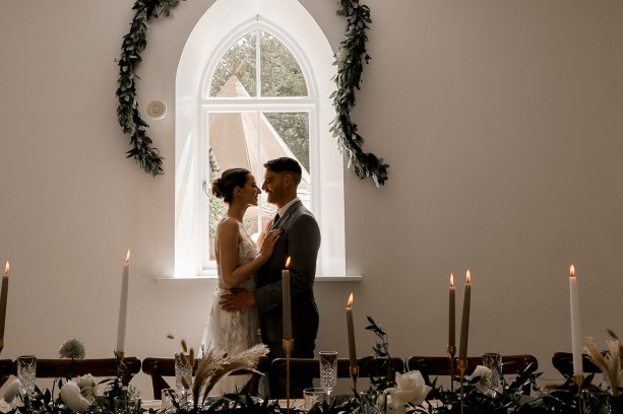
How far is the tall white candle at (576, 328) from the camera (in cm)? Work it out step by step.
Opposite edges: (573, 264), (578, 377)
Actual size ≈ 24.5 cm
Apparent size = √((578 − 573)² + (377 − 264)²) = 113 px
Focal length ≈ 710 px
Depth = focal length × actual size ÷ apparent size = 710 × 24.5 ÷ 113 = 153.9 cm
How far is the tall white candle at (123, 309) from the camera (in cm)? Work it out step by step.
Opposite edges: (128, 249), (119, 356)
Actual size ≈ 26.2 cm
Apparent size = √((128 − 119)² + (356 − 249)²) = 107 px
Depth = focal length × actual size ÷ apparent size = 710 × 26.2 ÷ 107 = 173.9 cm
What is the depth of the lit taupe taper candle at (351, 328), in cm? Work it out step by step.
Opposite edges: (348, 295), (354, 374)
Actual size ≈ 17.9 cm
Apparent size = √((354 − 348)² + (374 − 295)²) = 79 px
Depth = focal length × actual size ÷ apparent size = 710 × 17.9 ÷ 79 = 160.9 cm
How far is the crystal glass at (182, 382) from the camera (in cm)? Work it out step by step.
Opposite edges: (184, 353), (184, 405)
Actual size ≈ 14.5 cm
Apparent size = 405 − 353 = 52 px
Depth = focal length × actual size ÷ apparent size = 710 × 14.5 ÷ 52 = 198.0 cm
